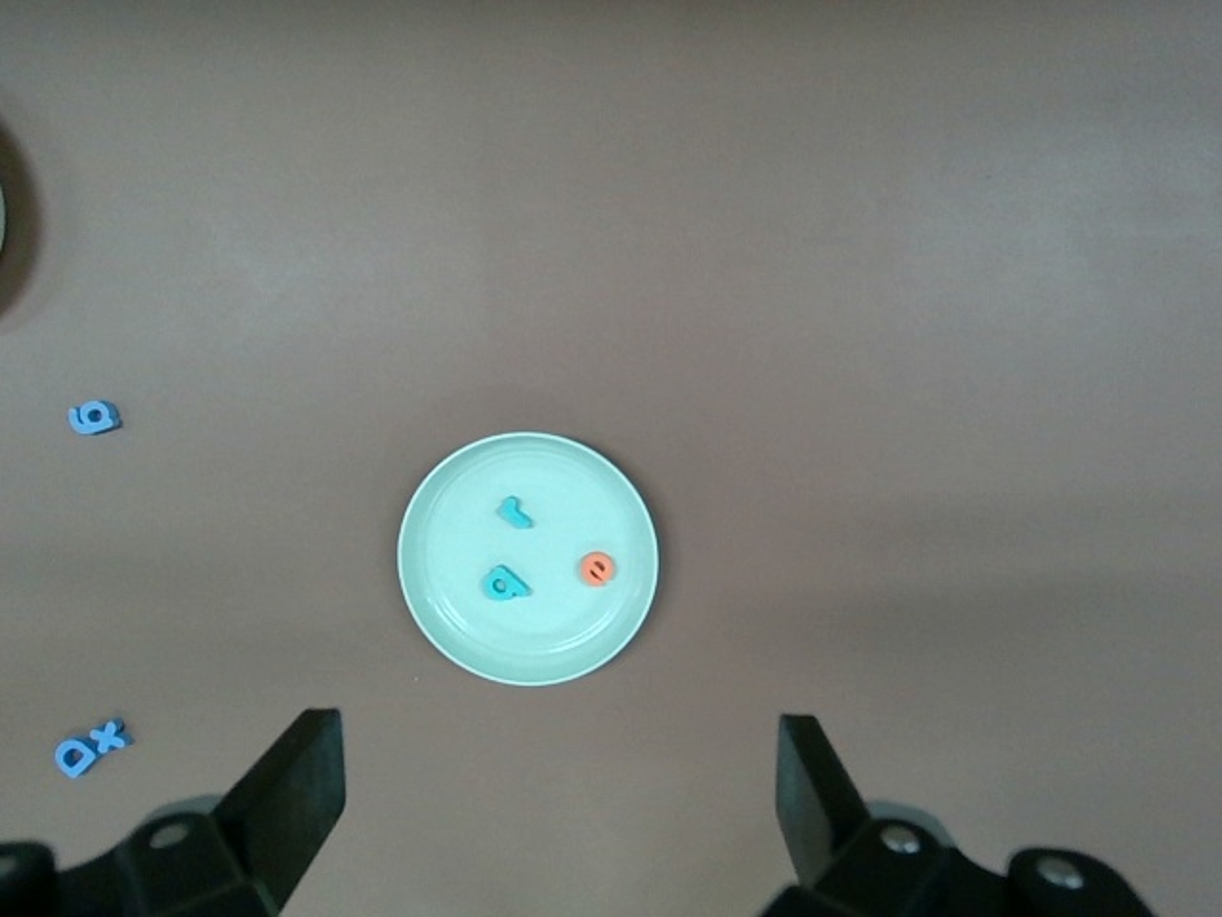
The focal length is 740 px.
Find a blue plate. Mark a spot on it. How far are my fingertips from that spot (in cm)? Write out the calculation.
Where the fingertips would meet: at (567, 730), depth ≈ 16.4 cm
Blue plate: at (527, 539), depth ≈ 58.1 cm
Forward = object depth - fingertip depth = 58.1 - 16.4 = 41.7 cm
Right of the fingertips ≈ -5.8 cm
Down from the fingertips ≈ 0.2 cm
Distance = √(forward² + right² + down²) = √(41.7² + (-5.8)² + 0.2²) = 42.1 cm
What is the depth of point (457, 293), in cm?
56.1
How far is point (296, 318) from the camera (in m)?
0.57
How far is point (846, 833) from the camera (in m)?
0.11
